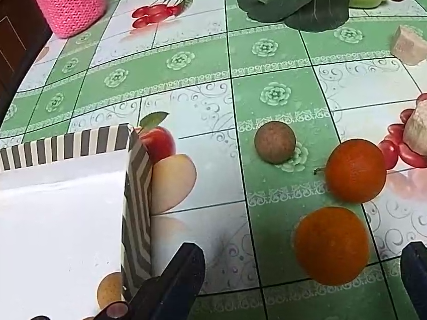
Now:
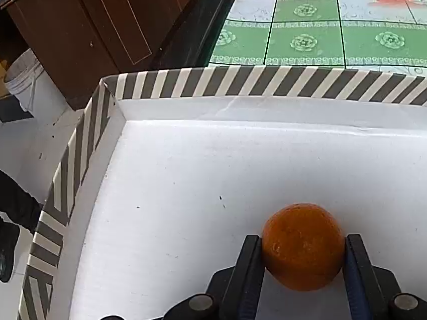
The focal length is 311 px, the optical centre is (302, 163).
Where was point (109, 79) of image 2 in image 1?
out of view
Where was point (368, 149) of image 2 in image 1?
[50, 201]
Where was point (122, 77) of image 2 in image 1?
out of view
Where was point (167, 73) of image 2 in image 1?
out of view
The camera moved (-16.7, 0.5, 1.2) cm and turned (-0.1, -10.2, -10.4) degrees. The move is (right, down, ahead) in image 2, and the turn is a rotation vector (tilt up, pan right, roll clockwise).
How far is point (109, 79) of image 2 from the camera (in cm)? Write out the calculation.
Match in image 1: out of view, so can't triangulate
Depth: about 14.1 cm
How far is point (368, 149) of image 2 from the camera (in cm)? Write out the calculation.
Match in image 1: (50, 201)
Lens distortion: too large to triangulate
Depth: about 16.1 cm
